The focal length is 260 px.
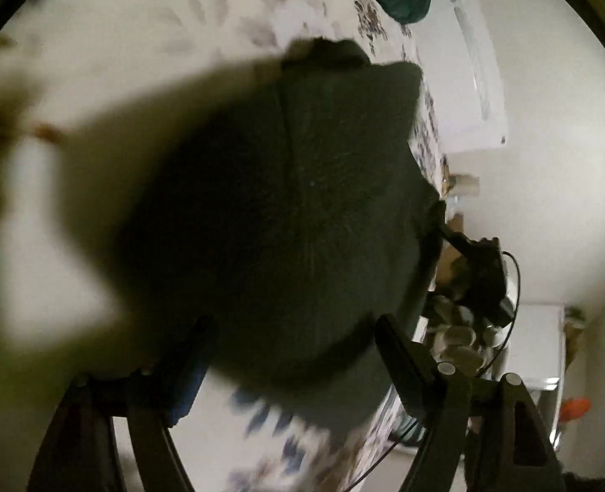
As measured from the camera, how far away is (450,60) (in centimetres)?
85.6

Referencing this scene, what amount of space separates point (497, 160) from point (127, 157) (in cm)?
180.2

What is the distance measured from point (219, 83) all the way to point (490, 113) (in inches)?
61.32

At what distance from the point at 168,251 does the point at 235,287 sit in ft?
0.108

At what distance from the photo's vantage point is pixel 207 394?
9.4cm

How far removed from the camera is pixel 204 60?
3.41 inches

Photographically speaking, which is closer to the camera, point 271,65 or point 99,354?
point 99,354

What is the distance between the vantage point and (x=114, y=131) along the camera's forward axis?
0.205ft

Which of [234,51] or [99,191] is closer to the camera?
[99,191]

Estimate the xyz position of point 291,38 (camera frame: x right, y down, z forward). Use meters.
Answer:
(-0.007, -0.145, 0.133)

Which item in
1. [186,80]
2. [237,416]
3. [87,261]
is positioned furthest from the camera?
[237,416]

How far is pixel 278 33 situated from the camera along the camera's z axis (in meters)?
0.123

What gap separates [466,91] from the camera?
3.121ft

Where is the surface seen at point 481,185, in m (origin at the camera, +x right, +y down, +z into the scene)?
(1.231, -0.416, 1.385)

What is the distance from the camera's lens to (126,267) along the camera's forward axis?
0.233ft

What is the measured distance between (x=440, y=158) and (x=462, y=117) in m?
0.389

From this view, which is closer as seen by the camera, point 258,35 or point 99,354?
point 99,354

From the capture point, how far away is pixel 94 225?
0.200ft

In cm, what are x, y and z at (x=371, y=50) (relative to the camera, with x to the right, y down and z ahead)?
(10.5, -28.9, 28.3)

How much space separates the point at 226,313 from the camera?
102mm

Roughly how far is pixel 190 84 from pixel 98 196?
0.060 meters

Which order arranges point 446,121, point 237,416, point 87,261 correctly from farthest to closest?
point 446,121, point 237,416, point 87,261
